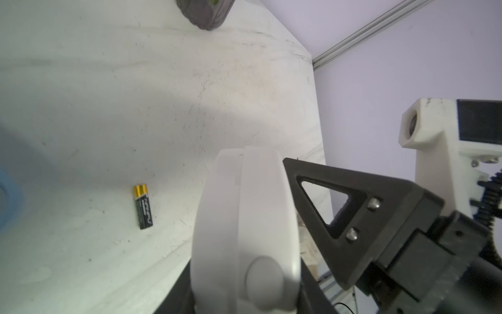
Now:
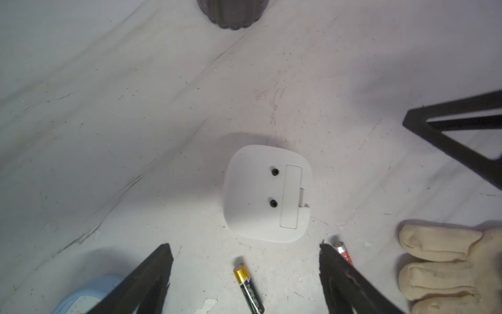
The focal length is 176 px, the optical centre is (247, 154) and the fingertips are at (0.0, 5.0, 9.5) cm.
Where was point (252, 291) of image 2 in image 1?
[148, 206]
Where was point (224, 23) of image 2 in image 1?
[186, 13]
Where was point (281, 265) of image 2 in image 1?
[175, 196]
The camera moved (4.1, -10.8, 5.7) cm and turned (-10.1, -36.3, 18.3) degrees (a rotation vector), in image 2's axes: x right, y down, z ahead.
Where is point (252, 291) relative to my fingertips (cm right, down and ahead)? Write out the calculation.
In image 1: (148, 206)
Lens distortion: small
Corrected for the turn = (148, 206) rotated by (10.1, 36.3, -18.3) degrees = (282, 177)
Shift in y = 177 - 291 = -114 px
Pixels from centre = 177 - 154 = 23 px
Depth = (focal length · move down - pixels from centre · move ahead) / shift = (176 · (-10.8) - 23 · 5.7) / (-114) = (-1900.8 - 131.1) / (-114) = -2031.9 / (-114) = 17.8 cm
Right of the camera ≈ 0.6 cm
Down from the camera ≈ 13.0 cm
Offset = (right, down, depth) - fingertips = (0.6, 13.0, 17.8) - (0.0, 5.0, 9.5) = (0.6, 8.0, 8.3) cm
Is that point where the fingertips would close? no
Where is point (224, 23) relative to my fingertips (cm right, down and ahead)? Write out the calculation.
In image 1: (186, 13)
Lens distortion: small, but non-square pixels can throw off triangulation
Depth ≈ 23.3 cm
Right of the camera ≈ -2.9 cm
Down from the camera ≈ -16.3 cm
Offset = (right, down, depth) - fingertips = (-2.9, -16.3, 23.3) - (0.0, 5.0, 9.5) = (-2.9, -21.3, 13.8) cm
Is that point where the fingertips would close? no
